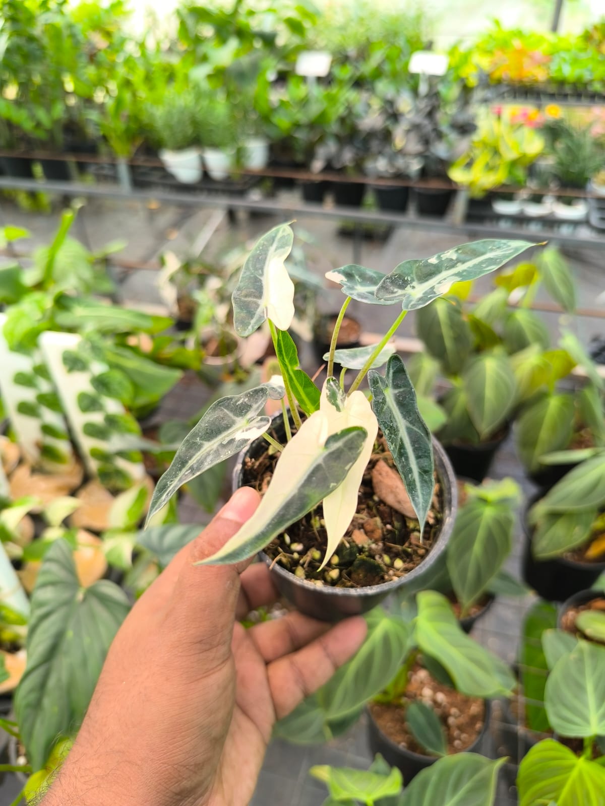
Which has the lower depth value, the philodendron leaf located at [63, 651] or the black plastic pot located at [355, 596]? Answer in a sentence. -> Comparing the philodendron leaf located at [63, 651] and the black plastic pot located at [355, 596], the smaller distance from the camera belongs to the black plastic pot.
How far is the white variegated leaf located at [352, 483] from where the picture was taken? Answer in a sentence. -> Relative to the camera, the white variegated leaf located at [352, 483] sits at a depth of 31 centimetres.
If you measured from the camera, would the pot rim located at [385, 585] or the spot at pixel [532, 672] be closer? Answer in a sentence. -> Comparing the pot rim located at [385, 585] and the spot at pixel [532, 672], the smaller distance from the camera belongs to the pot rim located at [385, 585].
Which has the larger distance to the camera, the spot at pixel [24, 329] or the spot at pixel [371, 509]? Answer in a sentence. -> Between the spot at pixel [24, 329] and the spot at pixel [371, 509], the object deeper in the scene is the spot at pixel [24, 329].
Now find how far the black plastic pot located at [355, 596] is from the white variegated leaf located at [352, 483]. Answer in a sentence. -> Measured in 3D, the distance from the white variegated leaf located at [352, 483] to the black plastic pot located at [355, 596] is 8 centimetres.
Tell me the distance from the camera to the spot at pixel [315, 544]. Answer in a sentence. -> The z-distance from the camera to the spot at pixel [315, 544] is 37 centimetres.
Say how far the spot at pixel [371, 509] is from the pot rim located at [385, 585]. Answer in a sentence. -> The straight-line distance between the spot at pixel [371, 509] and the pot rim located at [385, 585] is 5 centimetres.
